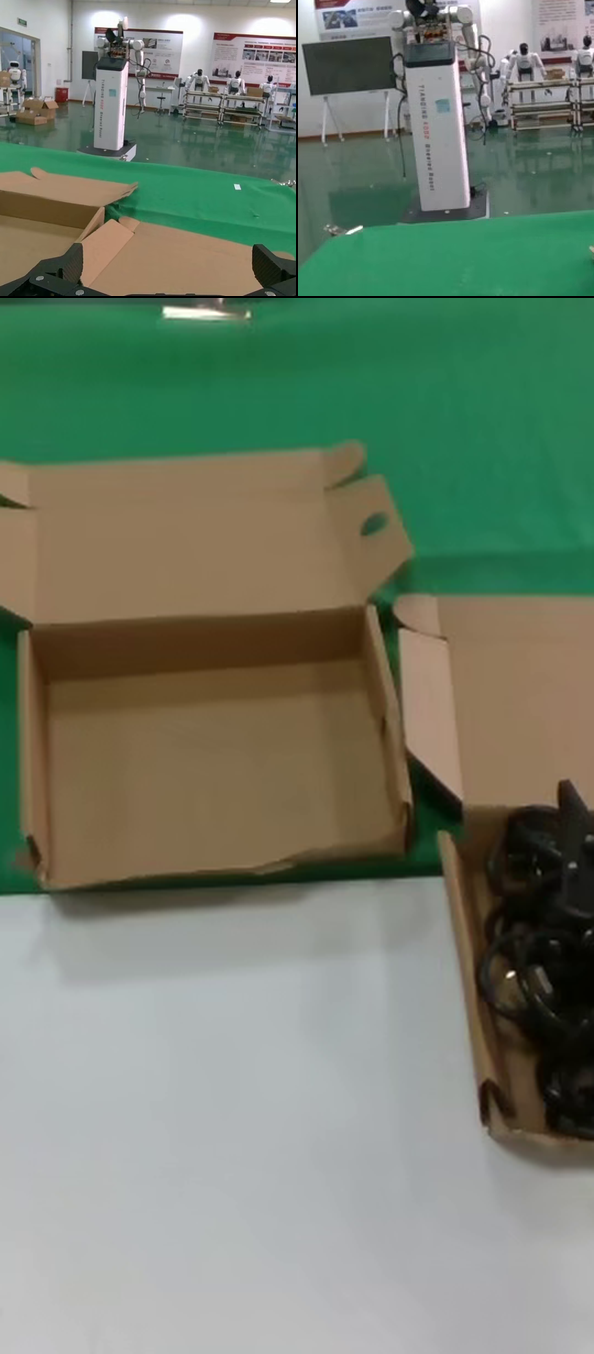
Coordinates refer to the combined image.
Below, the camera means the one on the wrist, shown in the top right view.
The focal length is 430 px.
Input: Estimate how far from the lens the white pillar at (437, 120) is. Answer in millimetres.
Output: 2755 mm
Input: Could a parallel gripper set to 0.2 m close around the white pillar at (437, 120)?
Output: no
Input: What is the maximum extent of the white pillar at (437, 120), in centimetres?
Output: 108.6 cm
